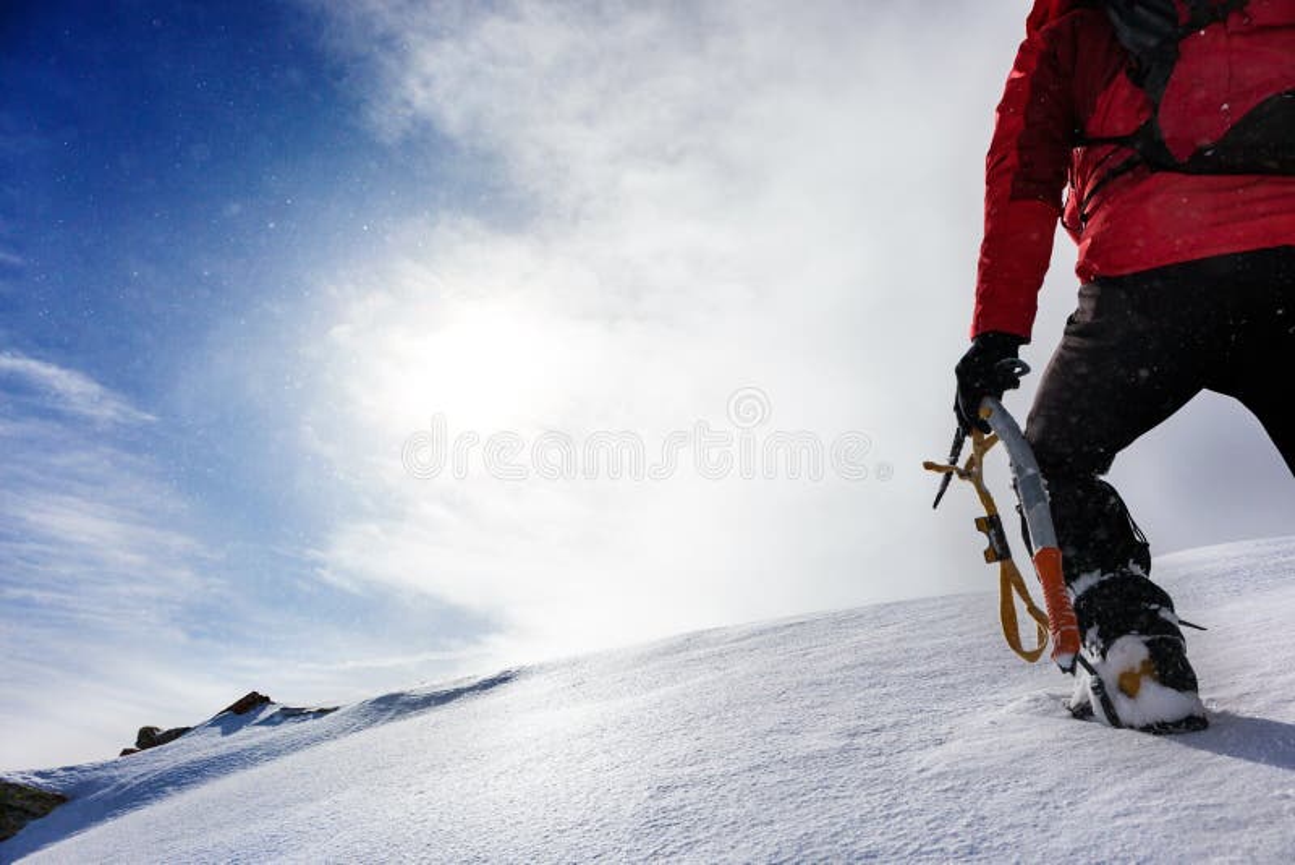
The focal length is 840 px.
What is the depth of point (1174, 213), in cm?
134.5
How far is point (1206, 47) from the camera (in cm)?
131.7
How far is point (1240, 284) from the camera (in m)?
1.307
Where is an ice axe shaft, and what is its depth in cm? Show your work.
Position in the image: (1040, 533)
Edge pixels: (997, 400), (1072, 669)
Span in pixels = sqrt((1072 - 997)**2 + (669 - 400)**2) = 279 px
Real span ~ 46.0 cm
Depth = focal length * real span / span in pixels = 840 * 46.0 / 279 = 138.5 cm
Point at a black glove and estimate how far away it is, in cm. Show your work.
Position in the image: (985, 376)
Edge pixels: (960, 426), (1004, 334)
Span in pixels = sqrt((1004 - 960)**2 + (426 - 334)**2) = 102 px
Real span ~ 19.2 cm
Depth = focal length * real span / span in pixels = 840 * 19.2 / 102 = 158.1 cm
